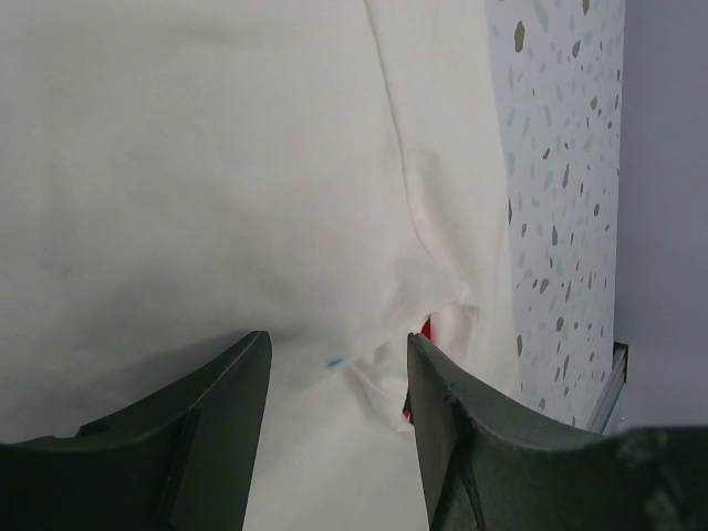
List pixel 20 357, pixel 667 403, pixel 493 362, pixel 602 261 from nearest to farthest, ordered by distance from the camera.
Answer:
pixel 20 357 < pixel 493 362 < pixel 602 261 < pixel 667 403

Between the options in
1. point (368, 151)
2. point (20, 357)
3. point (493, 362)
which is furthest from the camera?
point (493, 362)

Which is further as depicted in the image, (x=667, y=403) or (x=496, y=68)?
(x=667, y=403)

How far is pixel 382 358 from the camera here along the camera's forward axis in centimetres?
21.0

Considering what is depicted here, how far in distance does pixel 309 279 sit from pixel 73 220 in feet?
0.270

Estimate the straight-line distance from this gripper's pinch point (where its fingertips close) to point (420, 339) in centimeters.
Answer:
3.0

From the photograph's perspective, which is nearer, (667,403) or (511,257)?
(511,257)

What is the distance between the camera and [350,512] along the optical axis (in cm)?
21.7

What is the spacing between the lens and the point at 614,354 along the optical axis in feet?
2.213

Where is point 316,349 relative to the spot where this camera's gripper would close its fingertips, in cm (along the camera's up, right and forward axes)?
(-0.9, -1.0, 3.3)

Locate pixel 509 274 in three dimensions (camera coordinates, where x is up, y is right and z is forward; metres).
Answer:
(-0.004, 0.102, 0.296)

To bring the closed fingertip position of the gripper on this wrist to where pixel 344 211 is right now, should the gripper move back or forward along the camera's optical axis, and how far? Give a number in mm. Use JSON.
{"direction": "forward", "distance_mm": 33}

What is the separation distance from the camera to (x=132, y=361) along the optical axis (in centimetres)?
12.8

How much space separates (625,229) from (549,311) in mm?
283

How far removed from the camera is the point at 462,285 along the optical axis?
0.808 feet

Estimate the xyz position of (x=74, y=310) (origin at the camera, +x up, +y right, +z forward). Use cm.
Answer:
(-1.1, -7.7, 11.5)

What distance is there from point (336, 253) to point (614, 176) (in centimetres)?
44.9

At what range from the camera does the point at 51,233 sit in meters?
0.109

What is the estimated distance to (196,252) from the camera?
5.41 inches

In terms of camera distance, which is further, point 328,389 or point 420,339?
point 328,389

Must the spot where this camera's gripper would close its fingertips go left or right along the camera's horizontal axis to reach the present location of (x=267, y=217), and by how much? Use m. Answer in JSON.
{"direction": "left", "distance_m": 0.025}

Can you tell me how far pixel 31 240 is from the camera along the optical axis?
0.348 feet

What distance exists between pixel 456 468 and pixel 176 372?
0.098m

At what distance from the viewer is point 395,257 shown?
0.677ft

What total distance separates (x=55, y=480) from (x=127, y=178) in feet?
0.309

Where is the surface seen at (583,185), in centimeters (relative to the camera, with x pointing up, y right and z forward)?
(8.1, 21.6, 41.5)

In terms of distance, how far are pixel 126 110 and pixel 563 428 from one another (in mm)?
129
